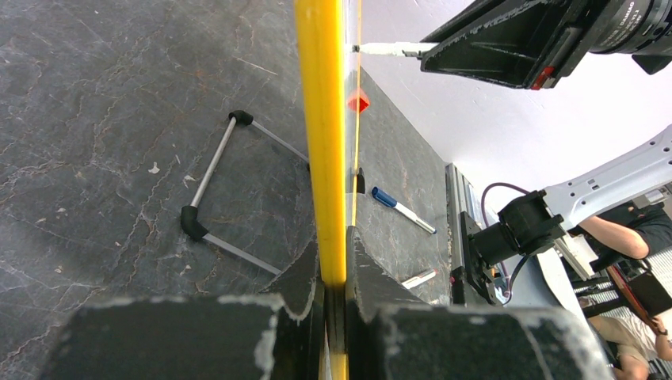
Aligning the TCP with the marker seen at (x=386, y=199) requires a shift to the right.
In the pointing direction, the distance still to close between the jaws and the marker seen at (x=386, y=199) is 208mm.
